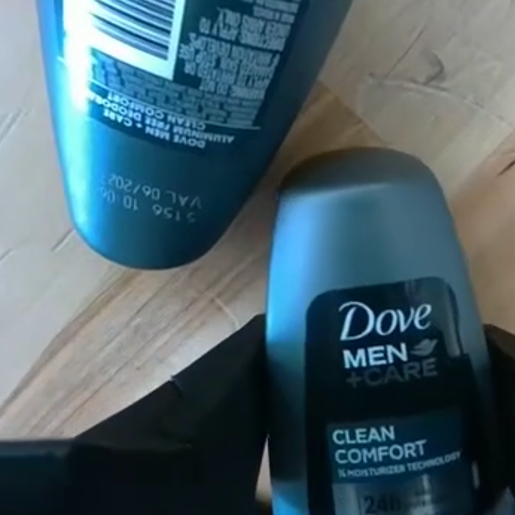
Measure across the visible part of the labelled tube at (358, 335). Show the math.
Physical size ≈ 3.9 cm
Edge pixels: (265, 338), (482, 332)
Size in pixels = √((482 - 265)² + (338 - 332)²) = 217 px
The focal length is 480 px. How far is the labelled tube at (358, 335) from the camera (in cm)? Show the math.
Depth = focal length × physical size / size in pixels = 480 × 3.9 / 217 = 8.6 cm
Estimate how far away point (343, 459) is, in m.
0.080
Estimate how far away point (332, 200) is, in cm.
8.5
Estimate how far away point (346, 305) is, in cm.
8.2
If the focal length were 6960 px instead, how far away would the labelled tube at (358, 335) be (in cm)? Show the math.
Depth = focal length × physical size / size in pixels = 6960 × 3.9 / 217 = 125.1 cm
